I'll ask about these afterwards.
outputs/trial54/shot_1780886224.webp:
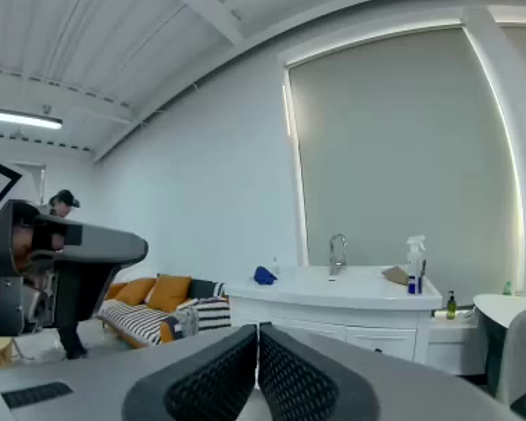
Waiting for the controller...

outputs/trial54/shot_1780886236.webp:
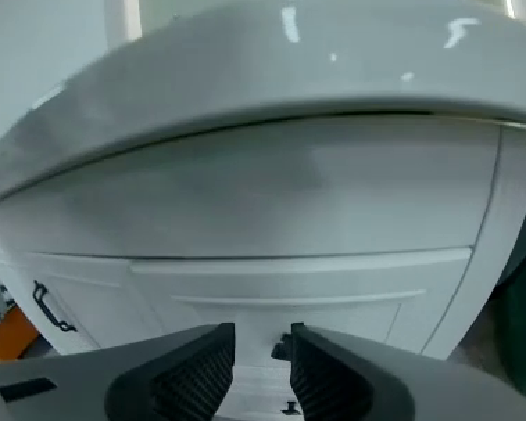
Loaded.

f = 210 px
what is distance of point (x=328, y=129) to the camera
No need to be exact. ~0.1 meters
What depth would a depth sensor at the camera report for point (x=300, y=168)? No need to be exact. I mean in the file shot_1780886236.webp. ~0.1 meters
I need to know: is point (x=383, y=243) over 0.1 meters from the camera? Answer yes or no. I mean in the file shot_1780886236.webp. yes
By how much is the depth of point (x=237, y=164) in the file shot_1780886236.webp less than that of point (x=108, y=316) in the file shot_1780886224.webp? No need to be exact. 1.5 meters
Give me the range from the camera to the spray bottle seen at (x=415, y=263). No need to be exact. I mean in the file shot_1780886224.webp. ~0.7 meters
